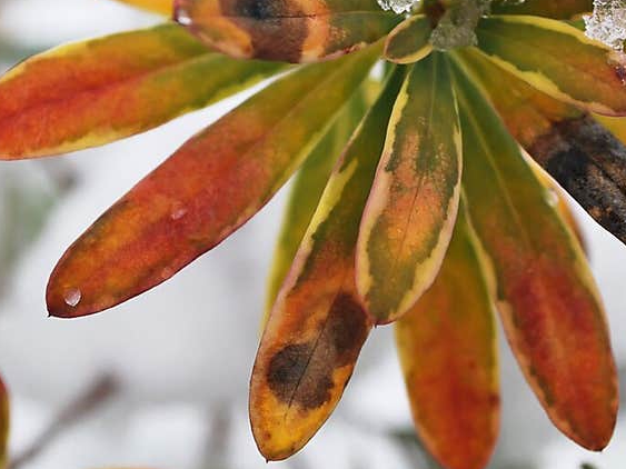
Prompt: How far should the jaws open to grab the orange leaf near column 538, row 277? No need to be exact.
Response: 1 cm.

Prompt: From this photo, how wide is the elongated leaf near column 318, row 305? No need to be exact.
Response: 1 cm.

Prompt: How much length does the elongated leaf near column 318, row 305 have? No need to be exact.
Response: 4 cm.

